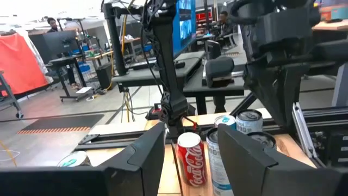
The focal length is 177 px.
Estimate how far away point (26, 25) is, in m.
4.365
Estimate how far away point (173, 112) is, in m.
0.547
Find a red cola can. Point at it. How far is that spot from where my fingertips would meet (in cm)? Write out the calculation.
Where the fingertips would meet: at (191, 130), depth ≈ 11.0 cm
Red cola can: at (189, 160), depth ≈ 39.0 cm
Forward = object depth - fingertip depth = 39.0 - 11.0 = 28.0 cm
Right of the fingertips ≈ 2.1 cm
Down from the fingertips ≈ 11.5 cm
Distance = √(forward² + right² + down²) = √(28.0² + 2.1² + 11.5²) = 30.3 cm
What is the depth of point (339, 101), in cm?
126.6
